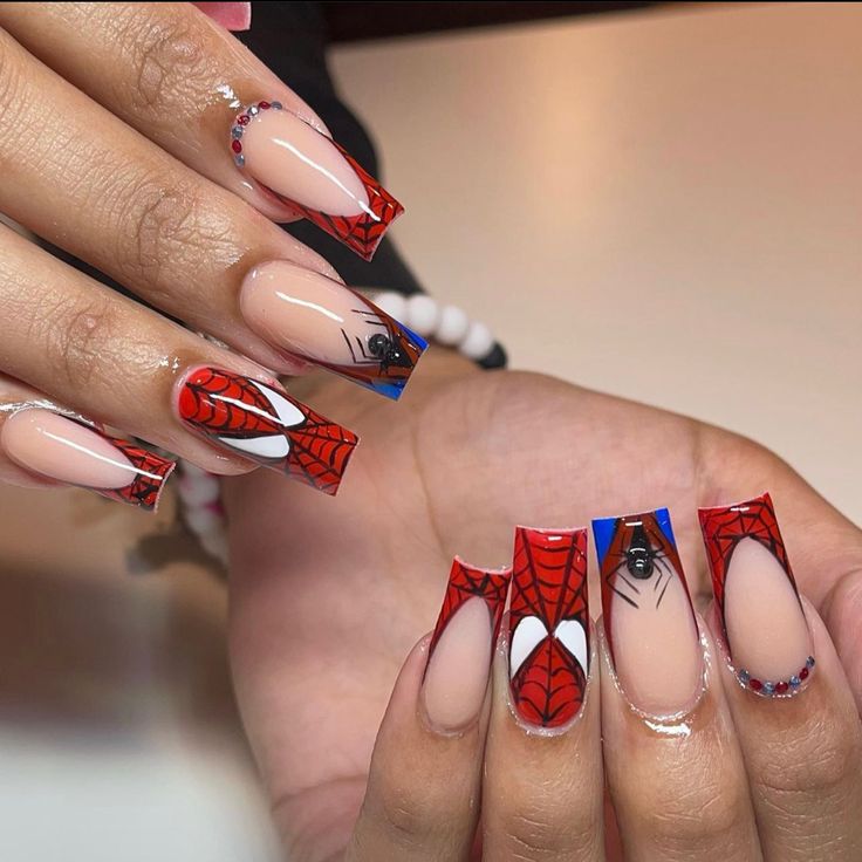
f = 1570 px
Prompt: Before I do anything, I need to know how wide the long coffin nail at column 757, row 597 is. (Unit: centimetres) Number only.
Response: 1.0

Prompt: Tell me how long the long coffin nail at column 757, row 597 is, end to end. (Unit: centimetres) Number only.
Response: 2.5

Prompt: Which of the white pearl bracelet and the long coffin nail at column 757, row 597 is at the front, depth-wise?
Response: long coffin nail

